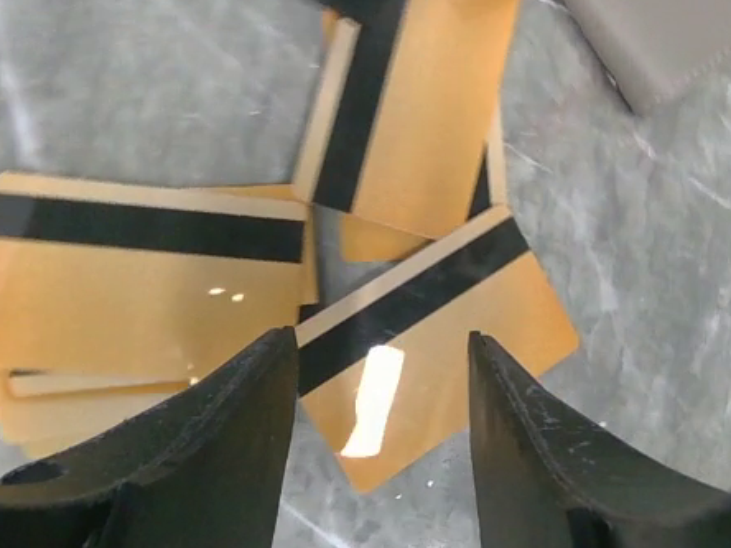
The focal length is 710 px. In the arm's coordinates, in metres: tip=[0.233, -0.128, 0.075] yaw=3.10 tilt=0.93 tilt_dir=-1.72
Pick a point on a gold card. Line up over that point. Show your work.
Gold card: at (384, 369)
Spot straight below the gripper: (358, 331)
Offset right in the image ≈ 0.007 m
Offset up in the image ≈ -0.012 m
Image right, in the arm's axes = (cos(yaw), sin(yaw)) = (cos(3.10), sin(3.10)) = (-0.999, 0.042)
Image up, in the arm's axes = (-sin(yaw), cos(yaw)) = (-0.042, -0.999)
Move = offset right × image right + offset up × image up = 0.007 × (-0.999, 0.042) + (-0.012) × (-0.042, -0.999) = (-0.006, 0.012) m
Target = tip + move = (0.233, -0.128) + (-0.006, 0.012) = (0.227, -0.116) m
Distance to move = √((-0.006)² + 0.012²) = 0.013 m
Lined up to begin with (within 0.02 m)? 0.013 < 0.02, so yes
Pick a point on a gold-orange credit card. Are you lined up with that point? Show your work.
Gold-orange credit card: at (147, 277)
Spot straight below the gripper: (358, 331)
Offset right in the image ≈ -0.061 m
Offset up in the image ≈ 0.015 m
Image right, in the arm's axes = (cos(yaw), sin(yaw)) = (cos(3.10), sin(3.10)) = (-0.999, 0.042)
Image up, in the arm's axes = (-sin(yaw), cos(yaw)) = (-0.042, -0.999)
Move = offset right × image right + offset up × image up = -0.061 × (-0.999, 0.042) + 0.015 × (-0.042, -0.999) = (0.060, -0.018) m
Target = tip + move = (0.233, -0.128) + (0.060, -0.018) = (0.293, -0.146) m
Distance to move = √(0.060² + (-0.018)²) = 0.063 m
Lined up (within 0.02 m)? 0.063 ≥ 0.02, so no
